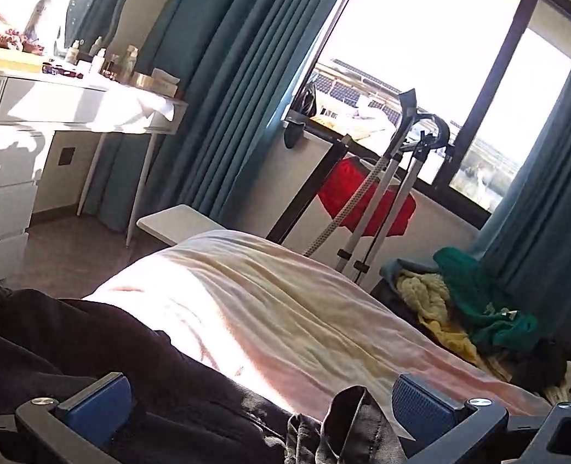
Q1. Estimate how far from the lens the bed near (302,315) is. Answer in a sentence.
A1. From the viewpoint of this photo, the bed near (302,315) is 0.63 m away.

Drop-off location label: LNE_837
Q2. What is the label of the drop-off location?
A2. The drop-off location is labelled LNE_837.

Q3. What is the distance between the camera and the spot at (77,259)? Answer in a sentence.
A3. The picture puts the spot at (77,259) at a depth of 1.68 m.

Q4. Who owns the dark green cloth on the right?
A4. Can't tell from the photo.

Q5. Estimate the distance from the camera to the spot at (540,4). Answer in a sentence.
A5. Along the camera's viewing axis, the spot at (540,4) is 1.66 m out.

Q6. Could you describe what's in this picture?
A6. A tilted view of a bedroom shows a pale bedspread with dark clothing in front, a white table at the left, blue curtains by a bright window, and gripper fingers at the bottom.

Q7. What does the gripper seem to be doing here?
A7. It seems to be handling dark clothing on a bed, perhaps to fold or tidy it.

